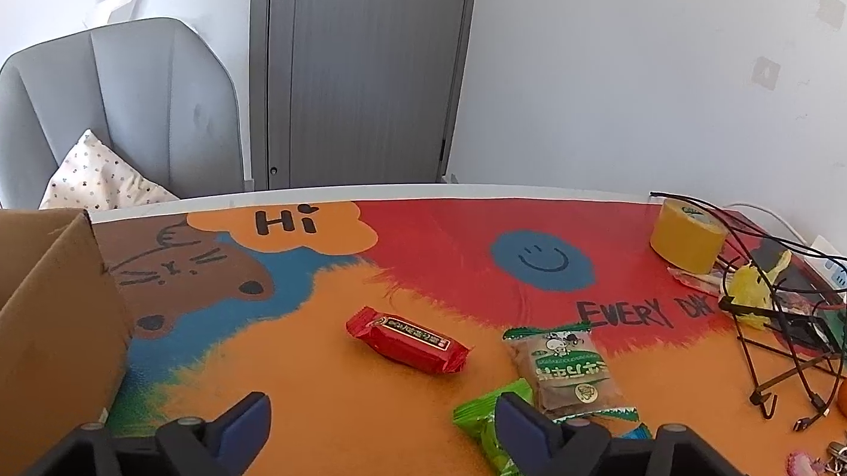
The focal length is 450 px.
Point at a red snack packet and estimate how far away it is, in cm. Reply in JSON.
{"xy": [409, 342], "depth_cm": 23.4}
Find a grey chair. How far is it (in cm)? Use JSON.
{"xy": [115, 115], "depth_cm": 62.2}
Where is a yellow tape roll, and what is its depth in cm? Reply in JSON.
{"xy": [687, 237], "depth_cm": 35.0}
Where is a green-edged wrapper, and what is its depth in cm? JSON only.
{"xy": [569, 372], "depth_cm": 22.3}
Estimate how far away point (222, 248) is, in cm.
31.8
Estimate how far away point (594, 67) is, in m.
0.926
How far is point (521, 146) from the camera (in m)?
1.328
